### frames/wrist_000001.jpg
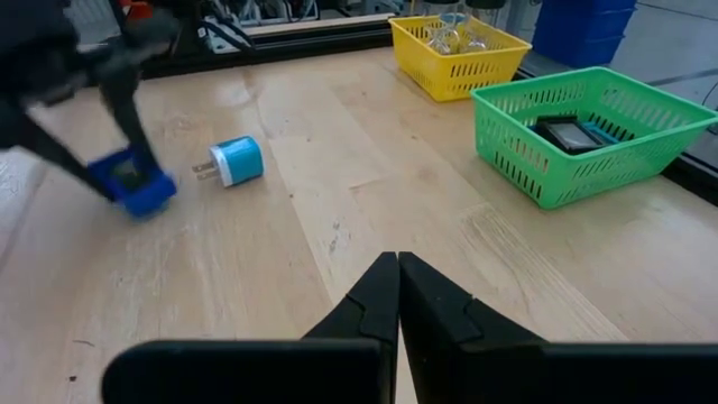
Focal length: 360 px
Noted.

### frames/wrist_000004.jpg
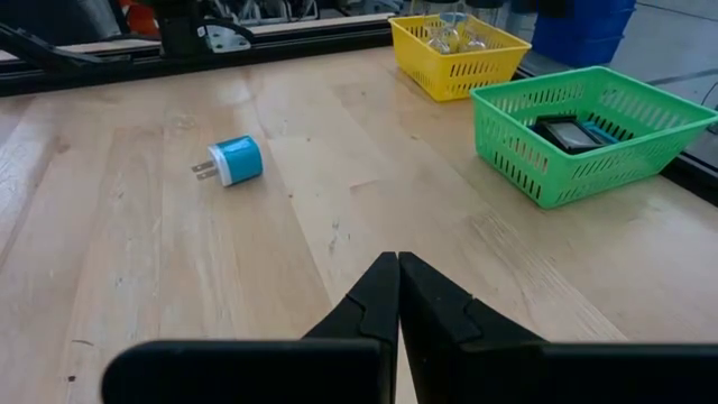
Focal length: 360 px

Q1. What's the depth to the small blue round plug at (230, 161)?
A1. about 28.2 cm

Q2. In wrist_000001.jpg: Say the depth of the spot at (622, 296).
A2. about 21.5 cm

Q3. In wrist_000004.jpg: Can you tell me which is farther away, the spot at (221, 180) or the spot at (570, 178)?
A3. the spot at (221, 180)

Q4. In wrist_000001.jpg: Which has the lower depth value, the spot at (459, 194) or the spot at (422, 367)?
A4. the spot at (422, 367)

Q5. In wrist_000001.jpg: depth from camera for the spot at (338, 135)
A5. about 36.0 cm

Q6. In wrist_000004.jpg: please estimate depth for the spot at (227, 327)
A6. about 20.0 cm

